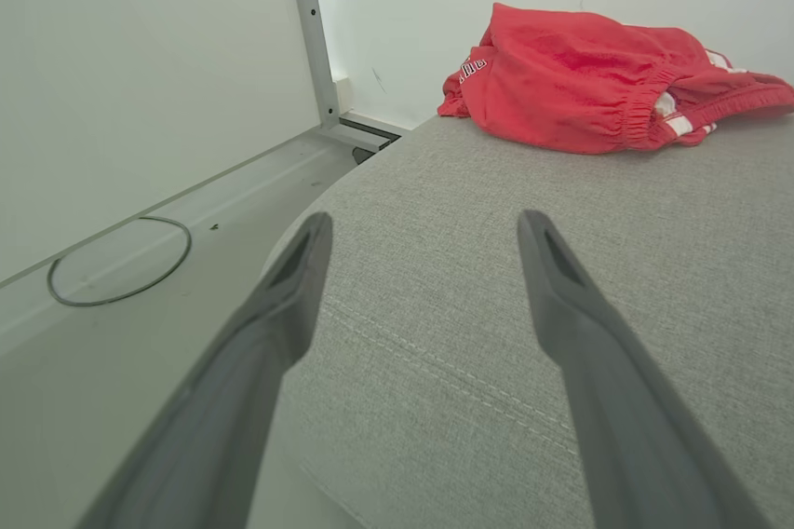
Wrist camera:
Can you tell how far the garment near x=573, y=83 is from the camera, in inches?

13.4in

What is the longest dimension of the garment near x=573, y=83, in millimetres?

268mm

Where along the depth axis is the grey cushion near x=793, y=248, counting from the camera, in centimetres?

25.9cm

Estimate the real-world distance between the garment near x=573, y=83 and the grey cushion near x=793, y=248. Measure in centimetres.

17.7cm

